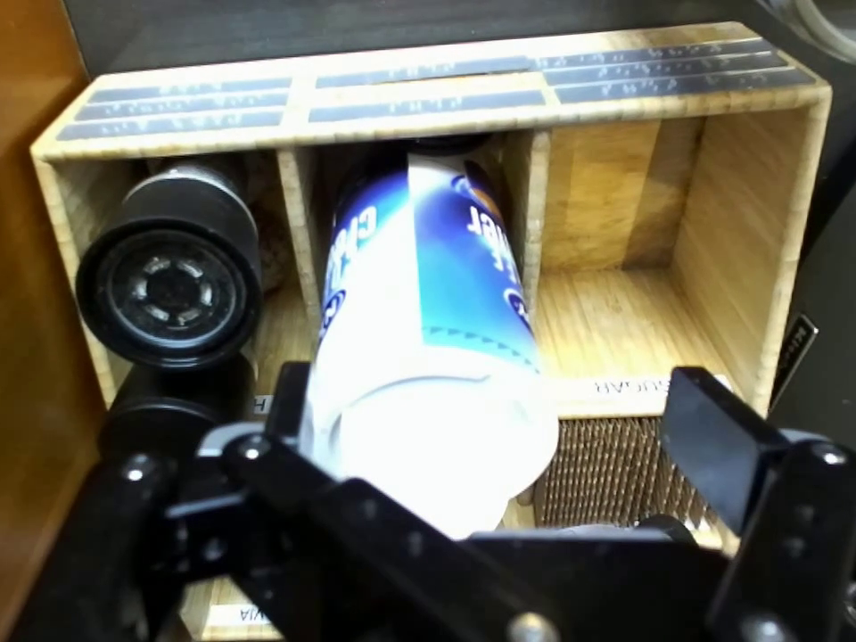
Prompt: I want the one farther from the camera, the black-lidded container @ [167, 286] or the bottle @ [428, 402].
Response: The black-lidded container

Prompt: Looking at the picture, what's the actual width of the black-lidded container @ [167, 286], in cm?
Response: 6cm

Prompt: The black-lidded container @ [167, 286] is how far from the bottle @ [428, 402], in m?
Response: 0.10m

